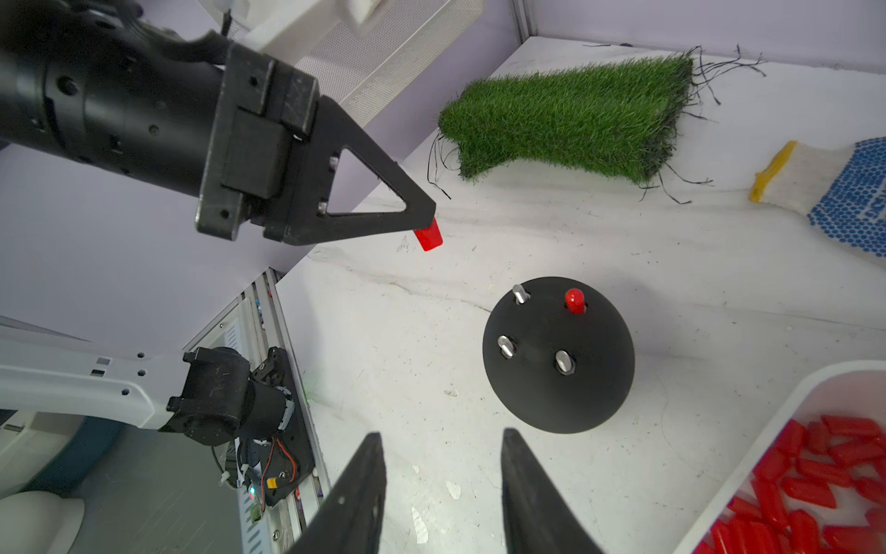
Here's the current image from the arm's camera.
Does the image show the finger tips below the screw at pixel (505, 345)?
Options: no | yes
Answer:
yes
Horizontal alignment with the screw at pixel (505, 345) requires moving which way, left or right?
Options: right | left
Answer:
right
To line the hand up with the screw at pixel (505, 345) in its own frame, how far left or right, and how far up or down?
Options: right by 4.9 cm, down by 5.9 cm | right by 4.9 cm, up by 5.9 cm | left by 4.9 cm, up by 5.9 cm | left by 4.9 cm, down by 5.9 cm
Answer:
right by 4.9 cm, down by 5.9 cm
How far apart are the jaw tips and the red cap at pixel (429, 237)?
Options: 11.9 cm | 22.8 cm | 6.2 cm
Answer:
11.9 cm
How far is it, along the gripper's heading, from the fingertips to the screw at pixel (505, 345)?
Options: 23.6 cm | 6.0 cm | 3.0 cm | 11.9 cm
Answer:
11.9 cm
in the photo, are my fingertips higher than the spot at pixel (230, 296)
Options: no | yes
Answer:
no
